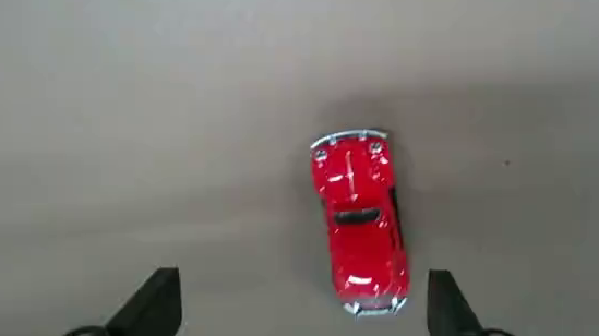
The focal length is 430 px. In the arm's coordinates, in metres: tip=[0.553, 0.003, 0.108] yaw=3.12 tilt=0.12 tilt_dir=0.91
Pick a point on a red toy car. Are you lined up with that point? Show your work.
Red toy car: at (360, 226)
Going straight down, the gripper lands at: (328, 196)
Gap right in the image ~ 0.018 m
Gap up in the image ~ -0.015 m
Image right, in the arm's axes = (cos(yaw), sin(yaw)) = (cos(3.12), sin(3.12)) = (-1.000, 0.022)
Image up, in the arm's axes = (-sin(yaw), cos(yaw)) = (-0.022, -1.000)
Move = gap right * image right + gap up * image up = 0.018 * (-1.000, 0.022) + (-0.015) * (-0.022, -1.000) = (-0.018, 0.015) m
Goal = tip + move = (0.553, 0.003) + (-0.018, 0.015) = (0.535, 0.018) m
Distance to move = sqrt((-0.018)**2 + 0.015**2) = 0.023 m
Lined up (within 0.02 m)? 0.023 >= 0.02, so no
